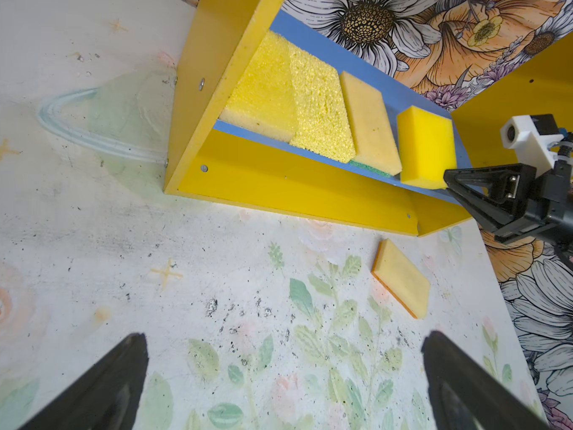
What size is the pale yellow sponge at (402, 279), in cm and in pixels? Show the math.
Physical size ≈ 12.4 cm
Endpoints: (377, 252), (427, 305)
Size in the image = √((427 - 377)² + (305 - 252)²) = 73 px
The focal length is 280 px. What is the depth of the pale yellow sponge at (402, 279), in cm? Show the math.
Distance from the camera = focal length × physical size / size in the image = 280 × 12.4 / 73 = 47.6 cm
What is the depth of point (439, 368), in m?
0.088
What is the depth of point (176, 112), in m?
0.350
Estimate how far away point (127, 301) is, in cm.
27.1
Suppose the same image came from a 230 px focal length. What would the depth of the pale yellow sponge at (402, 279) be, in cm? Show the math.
Distance from the camera = focal length × physical size / size in the image = 230 × 12.4 / 73 = 39.1 cm
